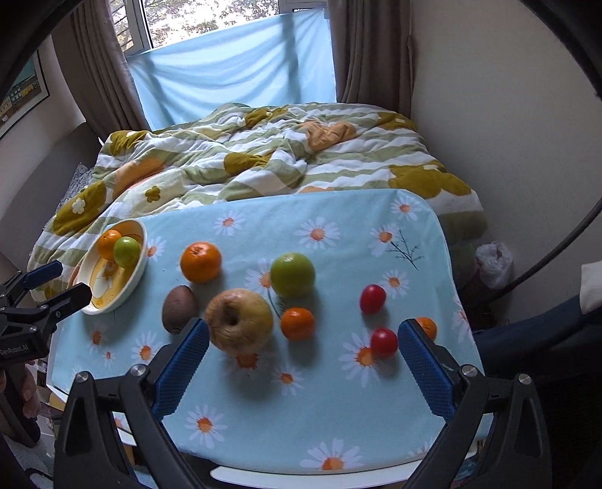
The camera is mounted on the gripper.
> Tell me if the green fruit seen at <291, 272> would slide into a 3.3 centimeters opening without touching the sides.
no
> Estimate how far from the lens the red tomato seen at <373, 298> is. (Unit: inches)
9.7 inches
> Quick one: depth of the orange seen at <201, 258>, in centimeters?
27.5 centimeters
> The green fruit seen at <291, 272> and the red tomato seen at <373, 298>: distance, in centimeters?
9.4 centimeters
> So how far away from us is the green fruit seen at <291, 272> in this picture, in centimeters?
24.8 centimeters
